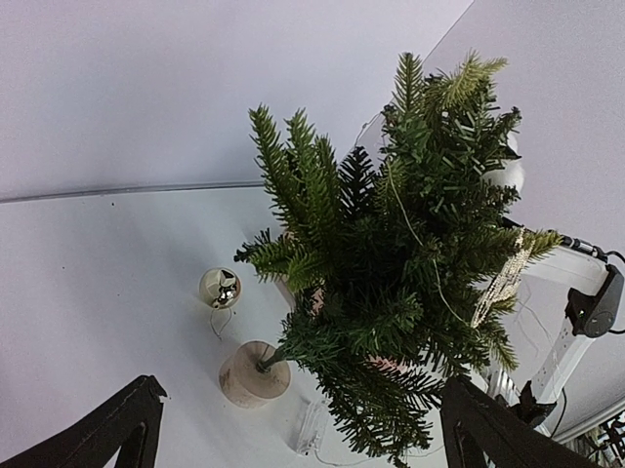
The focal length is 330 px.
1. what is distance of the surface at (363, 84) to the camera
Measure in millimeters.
695 mm
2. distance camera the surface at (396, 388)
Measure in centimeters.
23.5 cm
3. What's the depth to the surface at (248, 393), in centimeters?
33.0 cm
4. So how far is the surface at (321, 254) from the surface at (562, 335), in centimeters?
54.6 cm
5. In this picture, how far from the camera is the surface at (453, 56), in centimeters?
70.4 cm
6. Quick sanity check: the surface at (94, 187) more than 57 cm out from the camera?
no
